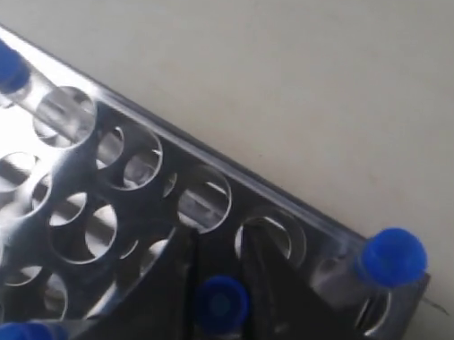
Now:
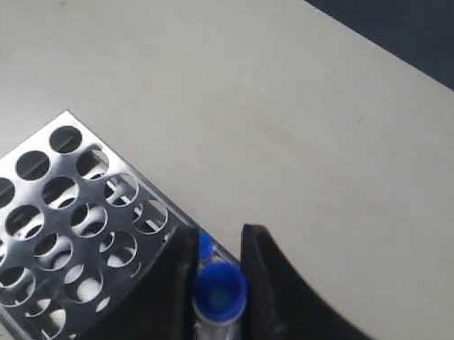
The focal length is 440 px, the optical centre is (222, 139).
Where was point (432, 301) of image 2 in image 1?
out of view
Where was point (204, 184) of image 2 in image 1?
[105, 9]
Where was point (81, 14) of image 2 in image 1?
out of view
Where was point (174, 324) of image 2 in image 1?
on the gripper
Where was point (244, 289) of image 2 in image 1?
on the gripper
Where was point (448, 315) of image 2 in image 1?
out of view
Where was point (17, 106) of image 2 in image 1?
out of view
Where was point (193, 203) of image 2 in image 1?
[93, 39]
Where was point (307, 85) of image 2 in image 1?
out of view
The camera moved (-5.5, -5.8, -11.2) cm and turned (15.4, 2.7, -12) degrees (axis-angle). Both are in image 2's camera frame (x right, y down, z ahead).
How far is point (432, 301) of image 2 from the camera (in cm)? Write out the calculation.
Same point in image 1: out of view, so can't triangulate
Depth by eye ≈ 33.9 cm
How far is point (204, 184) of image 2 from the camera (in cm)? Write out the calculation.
Same point in image 1: (105, 9)
Lens distortion: small
Corrected for the turn = (105, 9) rotated by (-15.4, -2.7, 12) degrees = (105, 107)
Parallax in x = 105 − 204 = -99 px
Pixels from centre = 105 − 222 = -117 px
Depth = (focal length × move right − pixels from centre × move ahead) / parallax = (440 × (-5.5) − (-117) × (-11.2)) / (-99) = (-2420 − 1310.4) / (-99) = -3730.4 / (-99) = 37.7 cm
